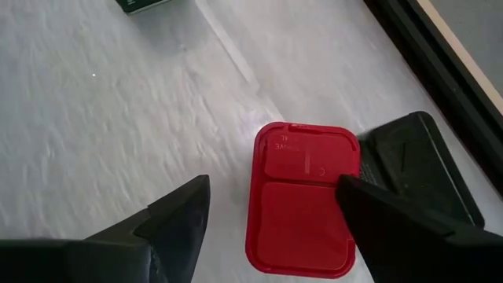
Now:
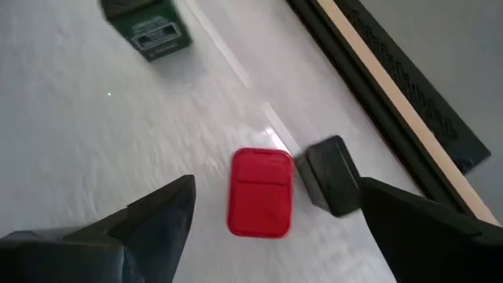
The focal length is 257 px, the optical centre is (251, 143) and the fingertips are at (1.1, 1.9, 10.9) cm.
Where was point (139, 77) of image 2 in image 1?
[111, 31]
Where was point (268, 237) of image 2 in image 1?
[316, 275]
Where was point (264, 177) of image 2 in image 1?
[308, 173]
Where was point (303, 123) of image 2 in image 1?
[338, 103]
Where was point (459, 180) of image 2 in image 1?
out of view
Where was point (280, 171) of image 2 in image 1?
[337, 163]
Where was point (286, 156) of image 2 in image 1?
[347, 136]
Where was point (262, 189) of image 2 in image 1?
[304, 195]
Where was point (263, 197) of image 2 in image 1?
[307, 208]
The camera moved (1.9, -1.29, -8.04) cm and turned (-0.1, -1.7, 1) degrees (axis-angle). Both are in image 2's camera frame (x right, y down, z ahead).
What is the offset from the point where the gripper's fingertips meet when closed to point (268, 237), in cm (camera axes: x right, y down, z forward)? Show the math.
Match in image 1: (316, 275)
Lens distortion: small
Without the rotation = (316, 275) rotated by (0.1, 1.7, -1) degrees = (326, 274)
Disparity in x = 326 − 268 = 58 px
Pixels from centre = 326 − 251 = 75 px
Depth = (focal length × move right − pixels from centre × move ahead) / disparity = (257 × 1.9 − 75 × (-8.04)) / 58 = (488.3 − (-603)) / 58 = 1091.3 / 58 = 18.8 cm
Right of the camera = (x − centre x) × depth / focal length = (268 − 251) × 18.8 / 257 = 1.2 cm
Down from the camera = (y − centre y) × depth / focal length = (237 − 143) × 18.8 / 257 = 6.9 cm
Offset = (right, down, depth) − fingertips = (1.2, 6.9, 18.8) − (1.1, 1.9, 10.9) = (0.1, 5.0, 7.9) cm
Would the fingertips close on that exact spot? no
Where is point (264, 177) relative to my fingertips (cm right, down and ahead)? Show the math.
Match in image 1: (308, 173)
Lens distortion: small
Without the rotation = (308, 173) rotated by (0.1, 1.7, -1) degrees = (317, 172)
Disparity in x = 317 − 264 = 53 px
Pixels from centre = 317 − 251 = 66 px
Depth = (focal length × move right − pixels from centre × move ahead) / disparity = (257 × 1.9 − 66 × (-8.04)) / 53 = (488.3 − (-530.64)) / 53 = 1018.94 / 53 = 19.2 cm
Right of the camera = (x − centre x) × depth / focal length = (264 − 251) × 19.2 / 257 = 1.0 cm
Down from the camera = (y − centre y) × depth / focal length = (177 − 143) × 19.2 / 257 = 2.5 cm
Offset = (right, down, depth) − fingertips = (1.0, 2.5, 19.2) − (1.1, 1.9, 10.9) = (-0.1, 0.6, 8.3) cm
Would the fingertips close on that exact spot? no
